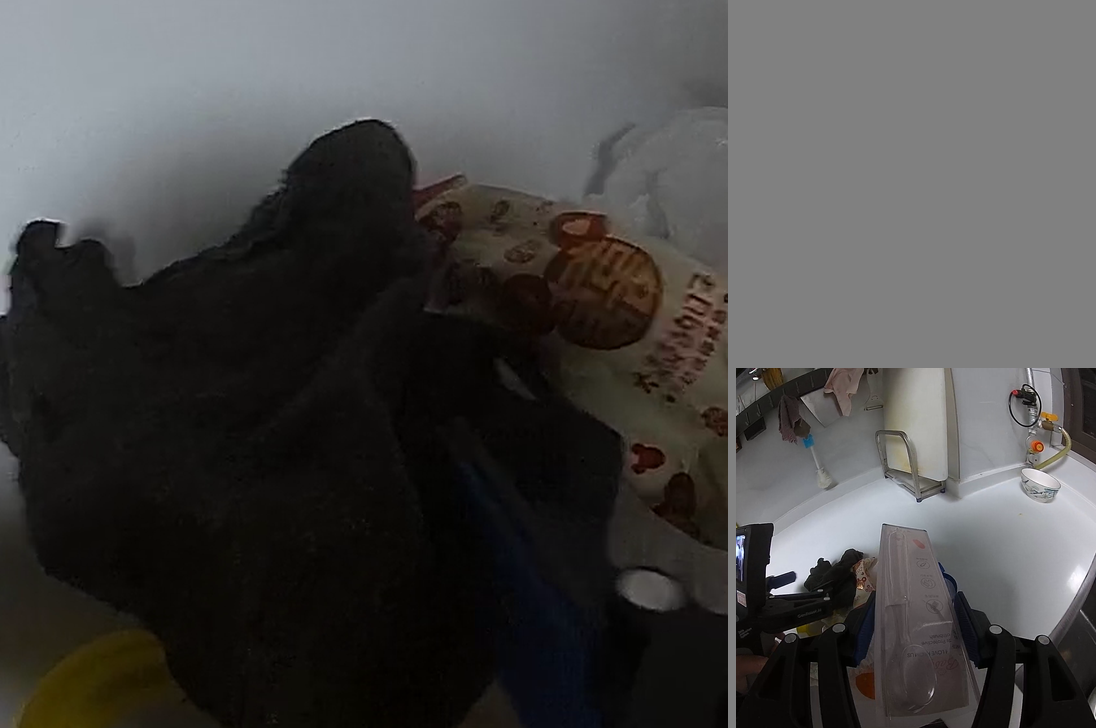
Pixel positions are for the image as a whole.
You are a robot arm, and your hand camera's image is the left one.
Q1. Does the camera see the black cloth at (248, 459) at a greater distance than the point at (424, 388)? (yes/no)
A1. No.

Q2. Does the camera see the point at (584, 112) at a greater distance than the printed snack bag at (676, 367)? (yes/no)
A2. Yes.

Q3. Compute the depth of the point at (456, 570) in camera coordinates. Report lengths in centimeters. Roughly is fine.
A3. 11 centimeters.

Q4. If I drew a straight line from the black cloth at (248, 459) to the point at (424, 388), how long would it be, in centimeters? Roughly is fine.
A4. 3 centimeters or so.

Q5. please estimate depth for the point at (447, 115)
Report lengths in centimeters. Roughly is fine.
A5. Around 20 centimeters.

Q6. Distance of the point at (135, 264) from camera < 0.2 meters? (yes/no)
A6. Yes.

